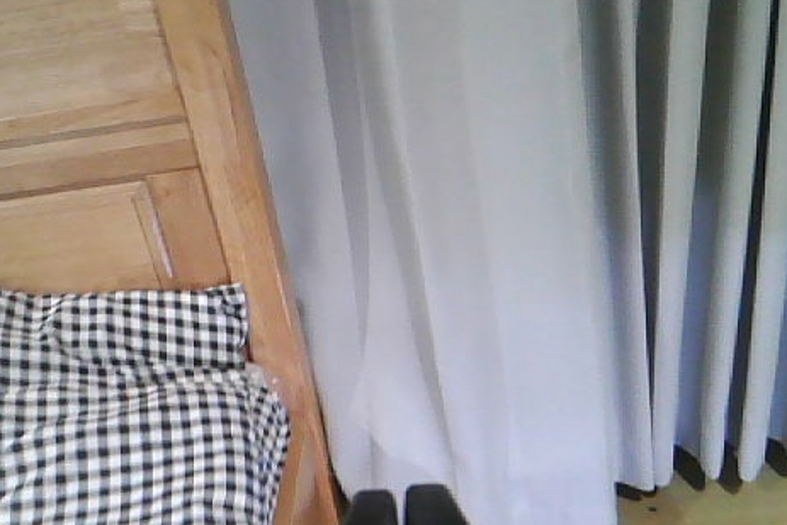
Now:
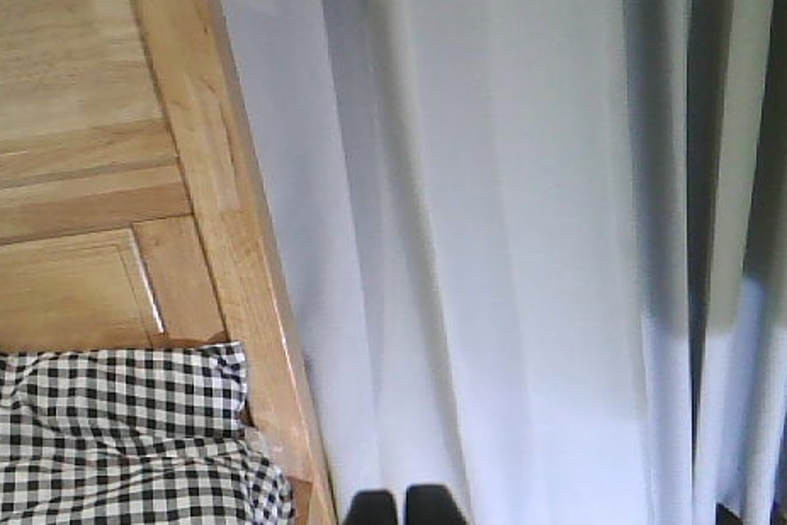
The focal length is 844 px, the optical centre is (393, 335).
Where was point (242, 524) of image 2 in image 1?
[246, 433]
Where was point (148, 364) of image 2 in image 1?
[160, 303]
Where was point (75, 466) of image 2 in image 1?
[98, 388]
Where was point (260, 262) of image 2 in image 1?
[259, 210]
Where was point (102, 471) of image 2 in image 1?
[122, 391]
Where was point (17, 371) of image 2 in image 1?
[43, 310]
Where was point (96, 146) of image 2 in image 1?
[113, 107]
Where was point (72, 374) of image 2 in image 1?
[92, 312]
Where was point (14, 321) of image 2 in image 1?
[39, 266]
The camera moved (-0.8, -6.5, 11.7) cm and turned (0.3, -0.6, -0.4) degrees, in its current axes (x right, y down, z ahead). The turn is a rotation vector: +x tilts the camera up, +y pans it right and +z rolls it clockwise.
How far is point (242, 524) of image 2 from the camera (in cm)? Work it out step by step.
In image 1: (246, 433)
Lens distortion: small
Corrected for the turn = (246, 433) rotated by (-0.3, 0.6, 0.4) degrees = (254, 436)
Shift in y = 436 − 524 = -88 px
Pixels from centre = 436 − 335 = 101 px
Depth = (focal length × move down − pixels from centre × move ahead) / shift = (844 × (-6.5) − 101 × 11.7) / (-88) = (-5486 − 1181.7) / (-88) = -6667.7 / (-88) = 75.8 cm
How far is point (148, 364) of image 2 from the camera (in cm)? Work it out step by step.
In image 1: (160, 303)
Lens distortion: small
Corrected for the turn = (160, 303) rotated by (-0.3, 0.6, 0.4) degrees = (170, 306)
Shift in y = 306 − 364 = -58 px
Pixels from centre = 306 − 335 = -29 px
Depth = (focal length × move down − pixels from centre × move ahead) / shift = (844 × (-6.5) − (-29) × 11.7) / (-58) = (-5486 − (-339.3)) / (-58) = -5146.7 / (-58) = 88.7 cm
